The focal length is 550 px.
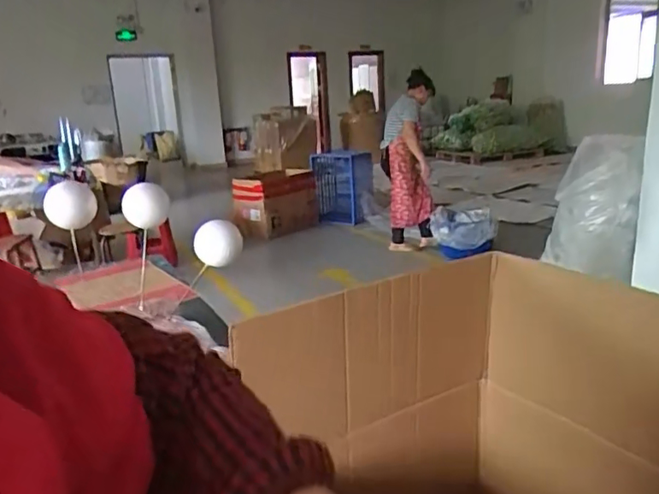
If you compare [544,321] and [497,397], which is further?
[497,397]

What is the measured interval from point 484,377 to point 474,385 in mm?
29

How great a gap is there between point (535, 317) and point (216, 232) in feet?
2.45

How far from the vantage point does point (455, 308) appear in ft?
3.91

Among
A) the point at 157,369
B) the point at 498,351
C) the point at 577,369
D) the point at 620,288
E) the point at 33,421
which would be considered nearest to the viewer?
the point at 33,421

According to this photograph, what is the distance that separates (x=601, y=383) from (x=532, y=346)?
14.2 cm

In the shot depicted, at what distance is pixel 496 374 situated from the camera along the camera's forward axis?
1.21m

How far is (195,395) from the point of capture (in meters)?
0.32

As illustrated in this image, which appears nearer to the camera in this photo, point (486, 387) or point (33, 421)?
point (33, 421)

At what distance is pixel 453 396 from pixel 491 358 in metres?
0.13

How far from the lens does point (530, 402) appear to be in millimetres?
1168

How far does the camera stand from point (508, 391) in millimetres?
1198

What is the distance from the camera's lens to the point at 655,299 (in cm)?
93.0

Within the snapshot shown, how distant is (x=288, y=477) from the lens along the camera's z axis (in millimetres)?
256

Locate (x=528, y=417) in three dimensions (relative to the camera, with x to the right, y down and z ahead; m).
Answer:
(0.426, 0.365, 1.172)

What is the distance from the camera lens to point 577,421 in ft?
3.61

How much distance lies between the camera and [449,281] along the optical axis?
45.88 inches

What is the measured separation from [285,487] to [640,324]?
35.64 inches

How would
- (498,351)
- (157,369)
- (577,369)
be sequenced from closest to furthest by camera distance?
(157,369), (577,369), (498,351)

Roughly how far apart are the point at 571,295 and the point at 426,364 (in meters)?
0.37

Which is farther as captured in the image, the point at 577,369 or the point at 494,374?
the point at 494,374

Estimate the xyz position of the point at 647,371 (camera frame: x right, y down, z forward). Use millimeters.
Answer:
(570, 223, 981)

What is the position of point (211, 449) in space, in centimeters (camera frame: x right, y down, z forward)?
(-6.4, 11.1, 29.9)
